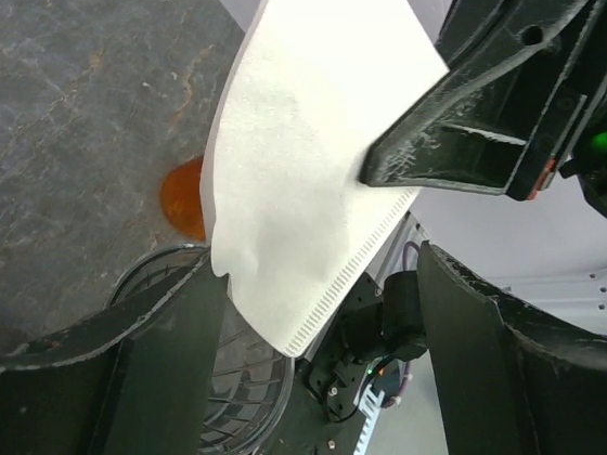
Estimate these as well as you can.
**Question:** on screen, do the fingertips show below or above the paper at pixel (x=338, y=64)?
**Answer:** In the picture, the fingertips are below the paper at pixel (x=338, y=64).

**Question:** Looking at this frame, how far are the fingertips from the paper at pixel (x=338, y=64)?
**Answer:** 0.059 m, roughly.

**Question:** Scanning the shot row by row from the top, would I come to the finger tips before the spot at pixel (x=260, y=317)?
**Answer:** Yes.

